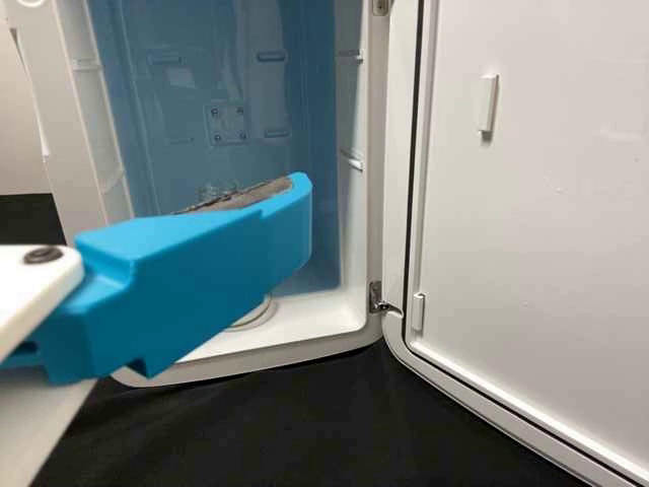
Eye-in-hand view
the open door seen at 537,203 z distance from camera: 276 mm
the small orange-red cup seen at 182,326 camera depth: no small orange-red cup visible
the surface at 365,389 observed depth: 393 mm
